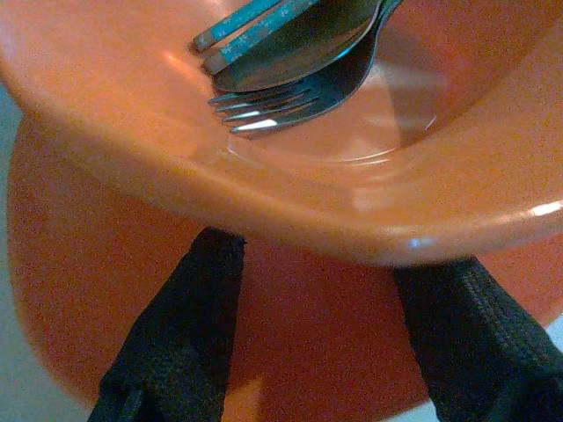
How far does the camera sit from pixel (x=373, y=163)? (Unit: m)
0.104
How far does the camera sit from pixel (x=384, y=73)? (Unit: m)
0.113
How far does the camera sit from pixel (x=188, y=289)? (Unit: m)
0.070
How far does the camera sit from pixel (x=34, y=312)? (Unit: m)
0.089
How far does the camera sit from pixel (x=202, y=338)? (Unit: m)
0.066
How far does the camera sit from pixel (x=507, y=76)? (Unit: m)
0.103
